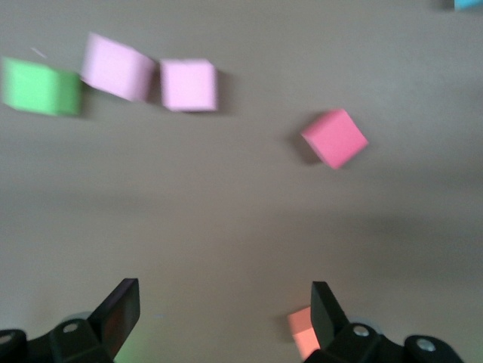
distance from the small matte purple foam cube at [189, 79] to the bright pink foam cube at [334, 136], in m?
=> 0.208
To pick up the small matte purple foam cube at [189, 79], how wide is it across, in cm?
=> 7.2
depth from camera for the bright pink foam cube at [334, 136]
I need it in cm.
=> 39.5
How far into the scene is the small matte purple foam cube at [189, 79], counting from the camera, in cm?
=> 38.1
